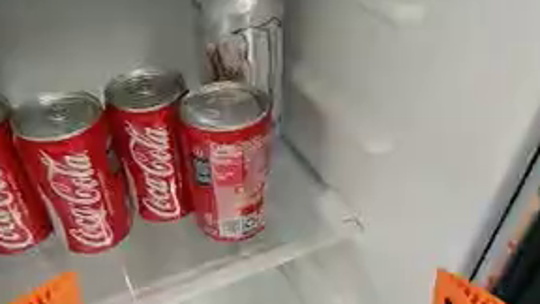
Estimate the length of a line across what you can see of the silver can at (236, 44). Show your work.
True span ≈ 5.8 cm
Endpoints: (199, 44), (282, 44)
Span in pixels = 282 - 199 = 83 px
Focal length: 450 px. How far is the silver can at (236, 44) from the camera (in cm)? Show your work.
Depth = focal length · true span / span in pixels = 450 · 5.8 / 83 = 31.4 cm
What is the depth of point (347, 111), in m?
0.308
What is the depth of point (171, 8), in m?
0.453
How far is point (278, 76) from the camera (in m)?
0.333
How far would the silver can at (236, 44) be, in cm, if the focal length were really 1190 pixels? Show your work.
Depth = focal length · true span / span in pixels = 1190 · 5.8 / 83 = 83.2 cm
